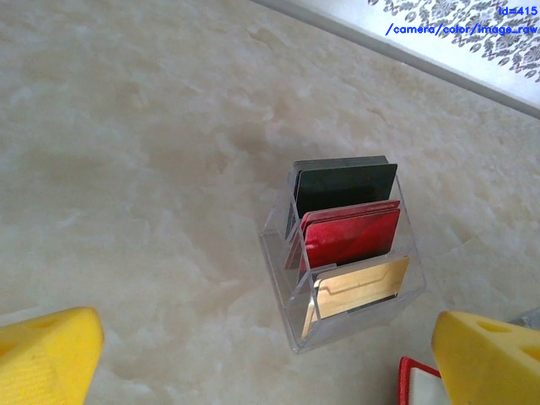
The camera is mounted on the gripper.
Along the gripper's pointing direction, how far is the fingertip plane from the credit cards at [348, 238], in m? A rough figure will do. 0.14 m.
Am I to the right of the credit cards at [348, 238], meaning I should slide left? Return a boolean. False
